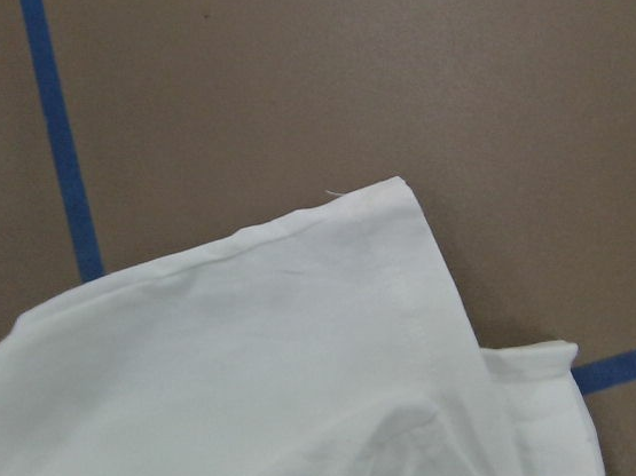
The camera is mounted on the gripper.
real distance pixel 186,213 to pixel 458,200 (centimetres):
11
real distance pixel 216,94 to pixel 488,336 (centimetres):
14
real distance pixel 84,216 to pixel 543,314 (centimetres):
18
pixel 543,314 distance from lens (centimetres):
19
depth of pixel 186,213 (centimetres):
21
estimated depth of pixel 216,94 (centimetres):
22
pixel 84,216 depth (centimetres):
22
